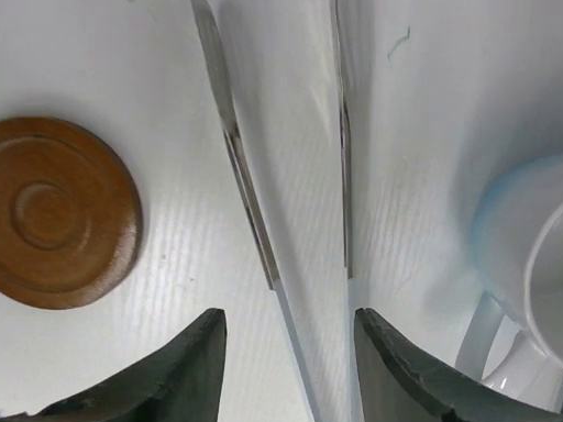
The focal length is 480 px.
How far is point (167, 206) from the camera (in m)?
0.267
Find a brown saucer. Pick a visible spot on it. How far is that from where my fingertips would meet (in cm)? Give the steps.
Where the fingertips would meet: at (289, 316), depth ≈ 15.0 cm
Brown saucer: at (42, 198), depth ≈ 26.4 cm
Forward = object depth - fingertip depth = 26.4 - 15.0 = 11.4 cm
Right of the fingertips ≈ -13.9 cm
Down from the fingertips ≈ -5.3 cm
Straight-line distance = √(forward² + right² + down²) = √(11.4² + (-13.9)² + (-5.3)²) = 18.7 cm
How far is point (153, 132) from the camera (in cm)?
25.7
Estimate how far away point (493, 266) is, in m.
0.213
